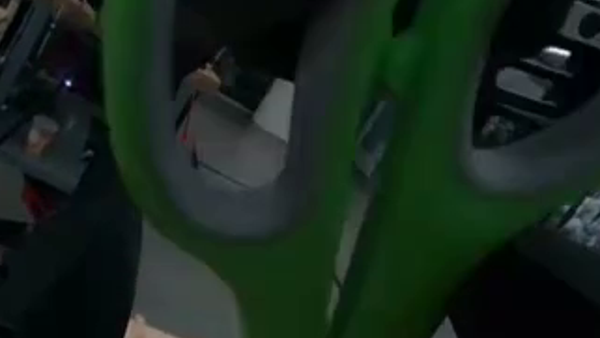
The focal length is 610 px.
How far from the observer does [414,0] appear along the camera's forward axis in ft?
0.25

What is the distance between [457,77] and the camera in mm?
76

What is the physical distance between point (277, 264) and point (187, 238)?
0.045ft

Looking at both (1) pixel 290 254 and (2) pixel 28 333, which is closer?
(2) pixel 28 333

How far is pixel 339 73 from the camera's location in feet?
0.25

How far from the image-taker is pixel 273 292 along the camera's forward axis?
9.2 centimetres

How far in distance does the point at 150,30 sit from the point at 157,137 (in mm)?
14

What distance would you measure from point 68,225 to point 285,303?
3.4 centimetres

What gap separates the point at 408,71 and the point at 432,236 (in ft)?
0.08

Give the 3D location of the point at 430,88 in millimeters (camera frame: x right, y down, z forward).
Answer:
(16, -10, 77)

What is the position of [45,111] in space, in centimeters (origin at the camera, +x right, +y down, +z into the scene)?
(-114.2, -25.7, 261.2)

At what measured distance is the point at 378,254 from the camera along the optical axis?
0.09m

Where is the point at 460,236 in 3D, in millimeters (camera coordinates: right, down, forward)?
(22, 9, 87)

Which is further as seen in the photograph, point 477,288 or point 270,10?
point 477,288

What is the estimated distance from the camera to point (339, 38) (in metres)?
0.07

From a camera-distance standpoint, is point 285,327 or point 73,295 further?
point 285,327

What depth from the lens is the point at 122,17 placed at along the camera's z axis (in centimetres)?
6.8

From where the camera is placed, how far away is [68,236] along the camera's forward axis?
0.263 feet

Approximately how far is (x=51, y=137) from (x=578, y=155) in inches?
103.50

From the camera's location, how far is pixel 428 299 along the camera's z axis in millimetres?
94

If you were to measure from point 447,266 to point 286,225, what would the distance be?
0.079 feet
